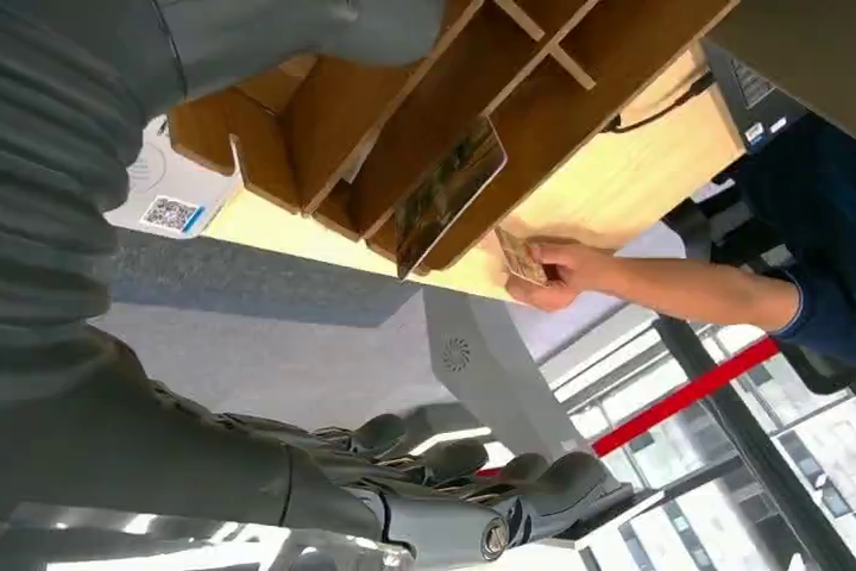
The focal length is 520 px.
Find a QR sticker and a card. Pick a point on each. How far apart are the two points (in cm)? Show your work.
QR sticker: pixel (174, 214), depth ≈ 27.3 cm
Card: pixel (471, 165), depth ≈ 16.5 cm
Gap in the image plane ≈ 15.6 cm
Depth gap = 27.3 - 16.5 = 10.8 cm
Straight-line distance = sqrt(gap in the image plane^2 + depth gap^2) = sqrt(15.6^2 + 10.8^2) = 19.0 cm
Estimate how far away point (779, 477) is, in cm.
269.7
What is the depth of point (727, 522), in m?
3.173
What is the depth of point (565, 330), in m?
3.265
